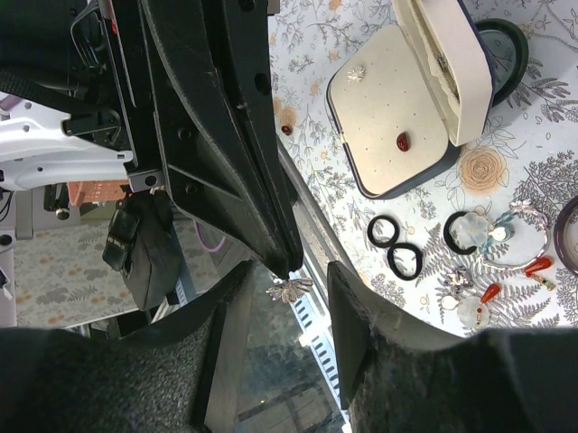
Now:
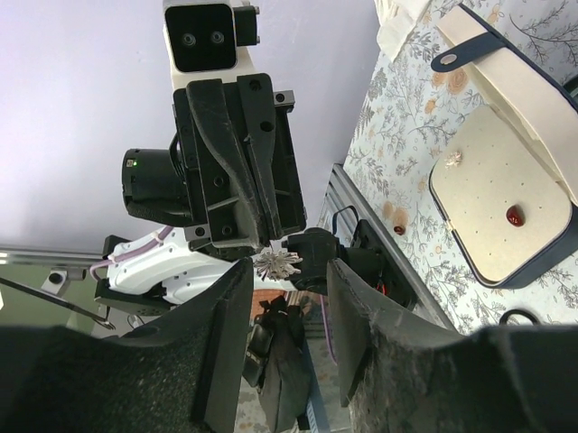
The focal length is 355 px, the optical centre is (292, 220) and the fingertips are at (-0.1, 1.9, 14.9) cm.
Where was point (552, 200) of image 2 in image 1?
[435, 134]
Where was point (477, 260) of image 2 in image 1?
[362, 174]
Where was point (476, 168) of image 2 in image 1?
[376, 88]
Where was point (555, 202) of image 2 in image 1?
[437, 136]
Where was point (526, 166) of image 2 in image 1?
[420, 98]
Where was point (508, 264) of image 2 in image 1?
[388, 181]
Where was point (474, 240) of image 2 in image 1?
[363, 156]
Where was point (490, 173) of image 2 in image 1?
[389, 97]
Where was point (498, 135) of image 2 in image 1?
[403, 62]
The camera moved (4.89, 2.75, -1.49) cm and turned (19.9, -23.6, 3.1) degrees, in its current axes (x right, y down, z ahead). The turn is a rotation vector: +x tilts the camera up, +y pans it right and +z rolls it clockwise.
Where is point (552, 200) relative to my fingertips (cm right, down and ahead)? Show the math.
In image 1: (435, 134)
Lens distortion: small
Without the rotation = (435, 134) rotated by (-19.9, 23.6, -3.1) degrees = (641, 239)
Disparity in x = 641 - 552 = 89 px
Pixels from centre = 641 - 292 = 349 px
Depth = (focal length * move right - pixels from centre * move ahead) / disparity = (355 * 4.89 - 349 * (-1.49)) / 89 = (1735.95 - (-520.01)) / 89 = 2255.96 / 89 = 25.3 cm
Right of the camera: about 18.8 cm
Down from the camera: about -1.5 cm
From the fingertips = (right, down, depth) - fingertips = (18.8, -1.5, 25.3) - (-0.1, 1.9, 14.9) = (18.9, -3.4, 10.4) cm
Would closing now pinch that exact spot? no
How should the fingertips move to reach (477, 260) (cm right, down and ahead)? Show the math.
In image 1: (362, 174)
Lens distortion: small
Without the rotation = (362, 174) rotated by (-19.9, 23.6, -3.1) degrees = (543, 295)
Disparity in x = 543 - 477 = 66 px
Pixels from centre = 543 - 292 = 251 px
Depth = (focal length * move right - pixels from centre * move ahead) / disparity = (355 * 4.89 - 251 * (-1.49)) / 66 = (1735.95 - (-373.99)) / 66 = 2109.94 / 66 = 32.0 cm
Right of the camera: about 16.9 cm
Down from the camera: about 3.6 cm
From the fingertips = (right, down, depth) - fingertips = (16.9, 3.6, 32.0) - (-0.1, 1.9, 14.9) = (17.0, 1.7, 17.1) cm
Would closing now pinch that exact spot? no
